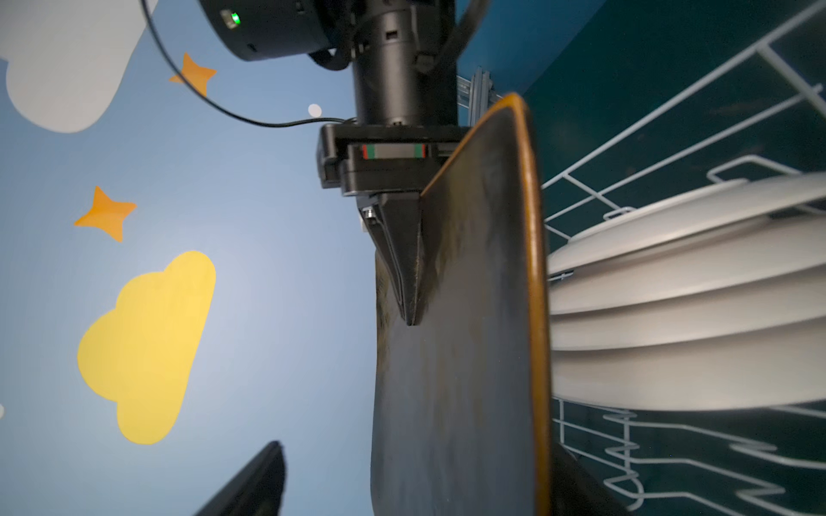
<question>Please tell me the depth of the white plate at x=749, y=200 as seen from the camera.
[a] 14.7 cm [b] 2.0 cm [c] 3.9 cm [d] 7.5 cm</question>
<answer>[a]</answer>
